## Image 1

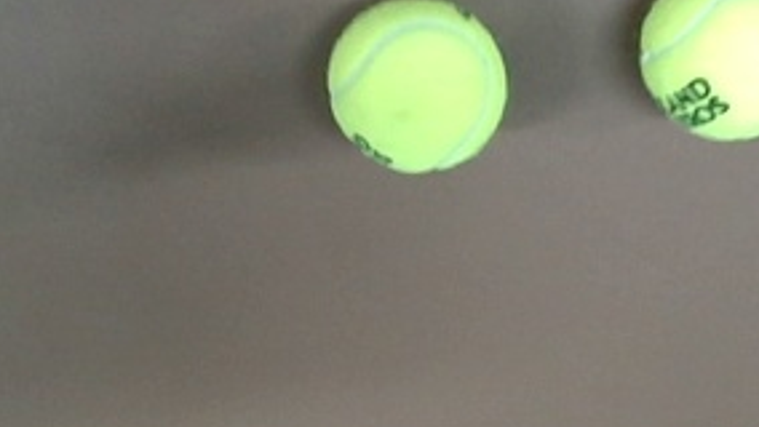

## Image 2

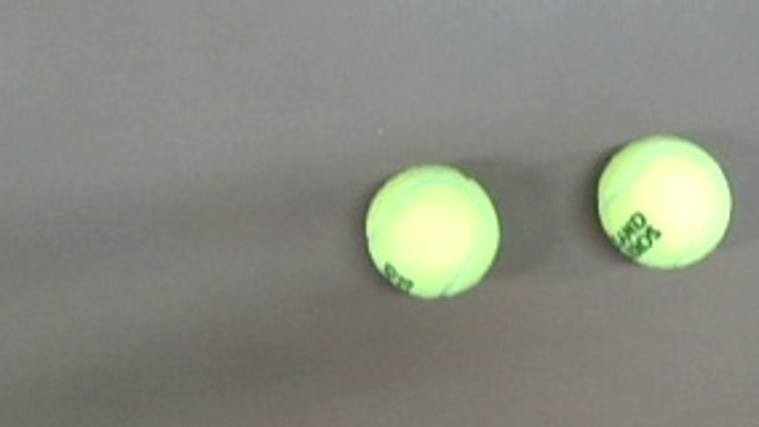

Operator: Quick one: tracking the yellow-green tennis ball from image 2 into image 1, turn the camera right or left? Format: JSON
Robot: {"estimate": "left"}
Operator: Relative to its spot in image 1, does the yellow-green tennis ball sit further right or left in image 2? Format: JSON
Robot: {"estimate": "right"}
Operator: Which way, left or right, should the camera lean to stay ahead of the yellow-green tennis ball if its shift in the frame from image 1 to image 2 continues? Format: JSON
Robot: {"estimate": "right"}
